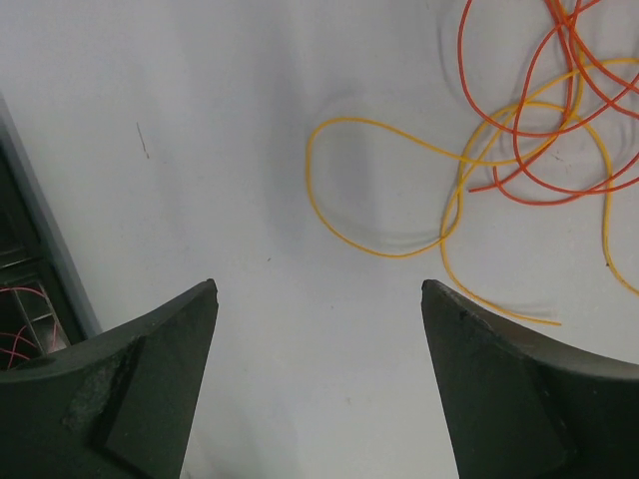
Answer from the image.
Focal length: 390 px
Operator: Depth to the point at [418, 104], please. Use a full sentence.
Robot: The point at [418, 104] has a depth from the camera of 22.5 cm.
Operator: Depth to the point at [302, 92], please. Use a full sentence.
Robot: The point at [302, 92] has a depth from the camera of 24.0 cm.
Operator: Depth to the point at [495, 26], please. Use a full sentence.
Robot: The point at [495, 26] has a depth from the camera of 20.4 cm.
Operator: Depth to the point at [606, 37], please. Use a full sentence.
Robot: The point at [606, 37] has a depth from the camera of 19.4 cm.
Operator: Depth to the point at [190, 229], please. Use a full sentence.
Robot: The point at [190, 229] has a depth from the camera of 28.8 cm.
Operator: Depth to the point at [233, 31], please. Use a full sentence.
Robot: The point at [233, 31] has a depth from the camera of 24.0 cm.
